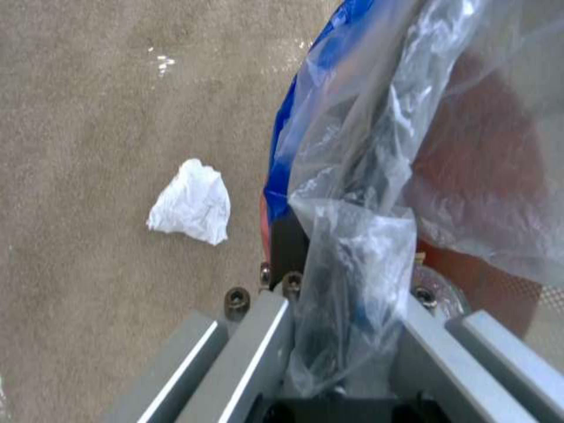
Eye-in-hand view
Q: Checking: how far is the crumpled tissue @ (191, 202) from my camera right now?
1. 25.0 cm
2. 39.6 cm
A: 2
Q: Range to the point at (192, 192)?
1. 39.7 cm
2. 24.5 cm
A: 1
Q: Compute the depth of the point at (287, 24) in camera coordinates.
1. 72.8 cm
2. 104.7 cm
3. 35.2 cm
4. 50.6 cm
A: 4
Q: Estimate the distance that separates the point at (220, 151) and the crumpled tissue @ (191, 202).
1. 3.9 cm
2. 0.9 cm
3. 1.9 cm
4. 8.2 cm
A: 4
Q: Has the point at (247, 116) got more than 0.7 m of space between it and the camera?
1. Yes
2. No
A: 2
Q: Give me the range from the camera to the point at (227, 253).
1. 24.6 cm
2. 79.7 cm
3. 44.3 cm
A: 3
